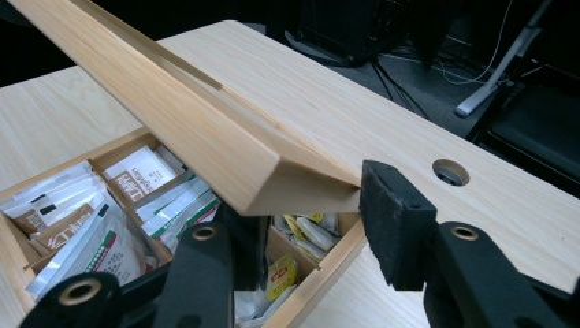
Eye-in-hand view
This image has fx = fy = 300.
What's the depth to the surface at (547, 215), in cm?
It's roughly 37 cm from the lens.
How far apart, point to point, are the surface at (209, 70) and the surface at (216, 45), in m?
Somewhere around 0.09 m.
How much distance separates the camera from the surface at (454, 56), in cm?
I'd say 198 cm.
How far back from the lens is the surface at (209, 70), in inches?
About 20 in from the camera.
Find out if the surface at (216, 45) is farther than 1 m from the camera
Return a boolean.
false
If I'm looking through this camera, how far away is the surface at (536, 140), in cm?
That's 81 cm.
